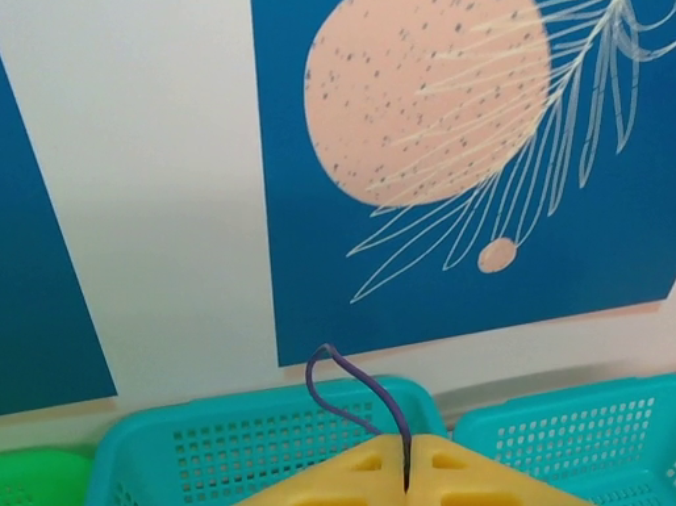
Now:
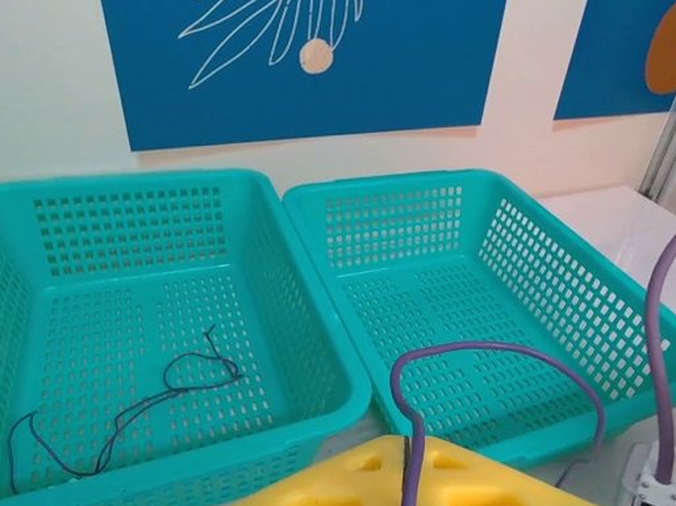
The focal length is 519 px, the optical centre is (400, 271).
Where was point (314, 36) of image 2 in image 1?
[499, 235]
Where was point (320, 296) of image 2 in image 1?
out of view
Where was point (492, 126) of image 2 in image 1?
out of view
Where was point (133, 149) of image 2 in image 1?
[281, 364]
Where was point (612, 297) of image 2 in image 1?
out of view
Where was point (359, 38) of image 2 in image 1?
[549, 232]
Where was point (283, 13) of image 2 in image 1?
[468, 218]
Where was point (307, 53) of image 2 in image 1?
[487, 253]
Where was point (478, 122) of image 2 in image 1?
[664, 297]
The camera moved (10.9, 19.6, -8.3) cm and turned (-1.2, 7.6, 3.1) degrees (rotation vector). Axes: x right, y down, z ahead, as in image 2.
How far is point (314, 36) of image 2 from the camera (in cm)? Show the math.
Match in image 1: (499, 235)
Lens distortion: small
With the camera's turn undone = (499, 235) rotated by (1.2, -7.6, -3.1) degrees = (427, 221)
Parallax in y = 221 - 36 = 185 px
Pixels from centre = 221 - 271 = -50 px
Depth = (focal length * move down - pixels from centre * move ahead) / parallax = (519 * 19.6 - (-50) * (-8.3)) / 185 = (10172.4 - 415) / 185 = 9757.4 / 185 = 52.7 cm
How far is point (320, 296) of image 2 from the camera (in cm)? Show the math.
Match in image 1: out of view, so can't triangulate
Depth ~ 38.9 cm
